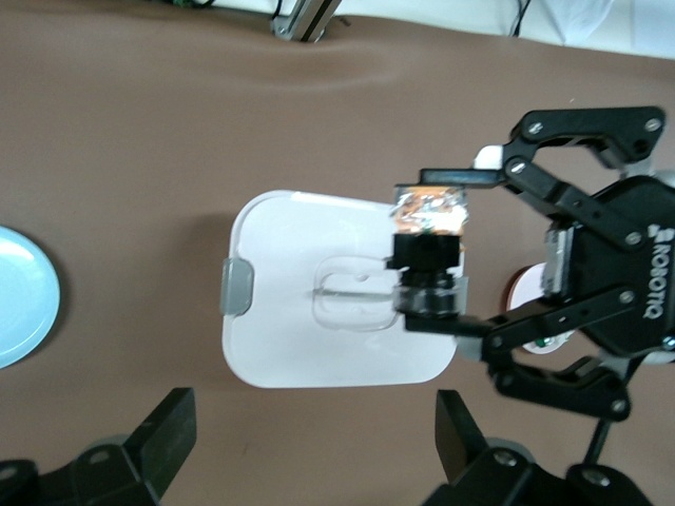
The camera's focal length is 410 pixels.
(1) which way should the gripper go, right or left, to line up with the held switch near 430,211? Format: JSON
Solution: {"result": "right"}
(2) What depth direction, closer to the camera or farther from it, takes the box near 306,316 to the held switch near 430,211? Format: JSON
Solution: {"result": "closer"}
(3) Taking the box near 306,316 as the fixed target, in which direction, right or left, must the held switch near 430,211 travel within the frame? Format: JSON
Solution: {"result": "left"}
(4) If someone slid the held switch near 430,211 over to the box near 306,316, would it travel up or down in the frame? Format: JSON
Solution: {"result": "down"}
